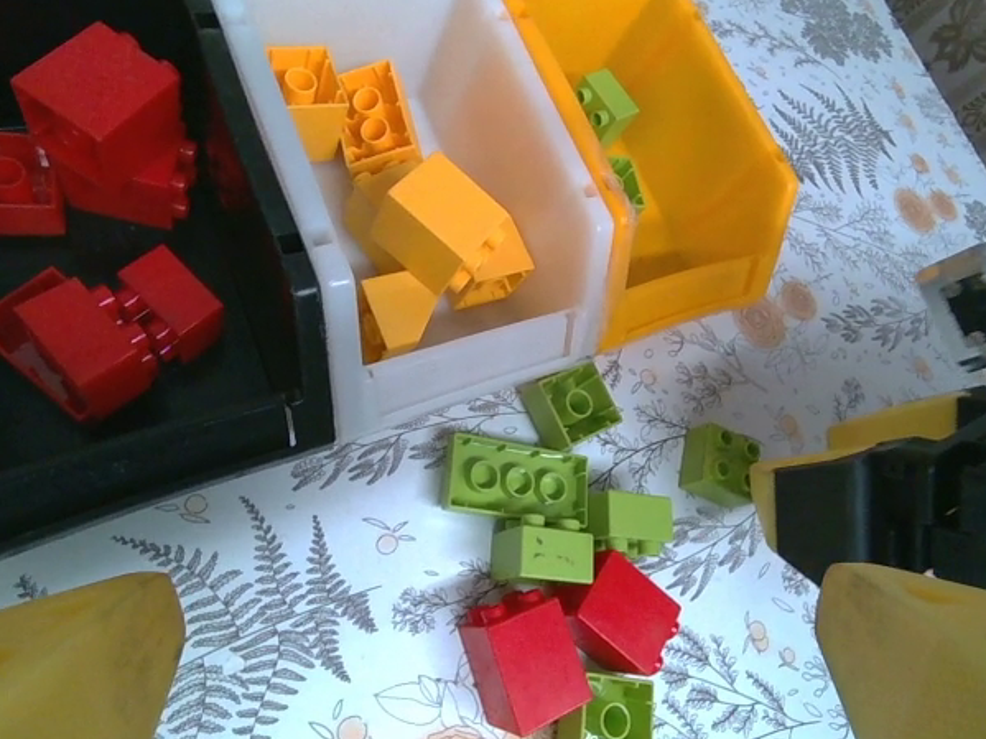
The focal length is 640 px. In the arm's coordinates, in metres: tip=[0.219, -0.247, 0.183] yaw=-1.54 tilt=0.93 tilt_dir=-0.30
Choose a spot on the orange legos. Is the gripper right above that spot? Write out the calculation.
Orange legos: pixel (433, 214)
Going straight down, the gripper lands at: (319, 627)
Error right in the picture ≈ 0.019 m
Error up in the picture ≈ 0.140 m
Picture right, in the arm's axes = (cos(yaw), sin(yaw)) = (cos(-1.54), sin(-1.54)) = (0.031, -1.000)
Picture up, in the arm's axes = (-sin(yaw), cos(yaw)) = (1.000, 0.031)
Move = error right × picture right + error up × picture up = 0.019 × (0.031, -1.000) + 0.140 × (1.000, 0.031) = (0.141, -0.015) m
New position = tip + move = (0.219, -0.247) + (0.141, -0.015) = (0.360, -0.262) m
Length of the move = √(0.141² + (-0.015)²) = 0.142 m
Lined up (within 0.02 m)? 0.142 ≥ 0.02, so no
